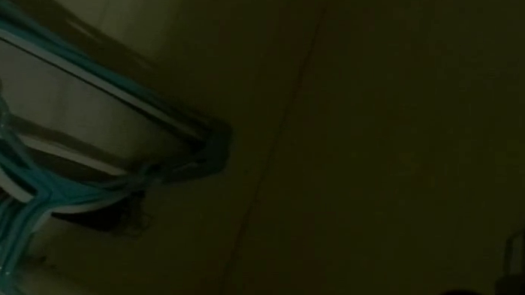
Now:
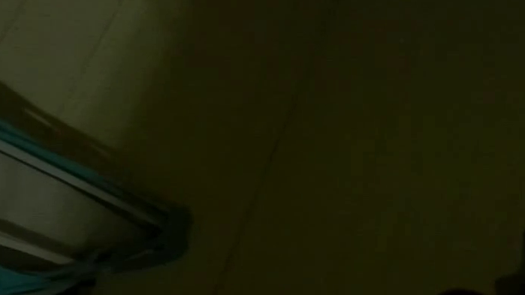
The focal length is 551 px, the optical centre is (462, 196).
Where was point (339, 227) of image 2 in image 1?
[372, 144]
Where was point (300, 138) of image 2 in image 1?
[331, 52]
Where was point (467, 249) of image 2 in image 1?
[499, 170]
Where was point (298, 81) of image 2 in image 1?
out of view
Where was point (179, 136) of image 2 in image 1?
[215, 49]
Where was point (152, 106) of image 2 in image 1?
[188, 18]
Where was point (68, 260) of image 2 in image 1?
[121, 171]
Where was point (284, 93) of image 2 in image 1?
[314, 5]
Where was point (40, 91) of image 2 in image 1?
[80, 2]
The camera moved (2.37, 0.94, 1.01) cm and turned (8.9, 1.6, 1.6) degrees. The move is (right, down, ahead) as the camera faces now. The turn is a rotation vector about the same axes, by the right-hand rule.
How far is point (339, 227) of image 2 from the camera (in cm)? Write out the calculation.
Same point in image 1: (372, 144)
Lens distortion: small
With the camera's turn undone = (372, 144) rotated by (-8.9, -1.6, -1.6) degrees = (356, 232)
Shift in x = 356 − 339 = 17 px
Pixels from centre = 356 − 462 = -106 px
Depth = (focal length × move right − pixels from centre × move ahead) / shift = (551 × 2.37 − (-106) × 1.01) / 17 = (1305.87 − (-107.06)) / 17 = 1412.93 / 17 = 83.1 cm
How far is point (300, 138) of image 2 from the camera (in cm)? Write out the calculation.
Same point in image 1: (331, 52)
Lens distortion: small
With the camera's turn undone = (331, 52) rotated by (-8.9, -1.6, -1.6) degrees = (316, 144)
Shift in x = 316 − 300 = 16 px
Pixels from centre = 316 − 462 = -146 px
Depth = (focal length × move right − pixels from centre × move ahead) / shift = (551 × 2.37 − (-146) × 1.01) / 16 = (1305.87 − (-147.46)) / 16 = 1453.33 / 16 = 90.8 cm
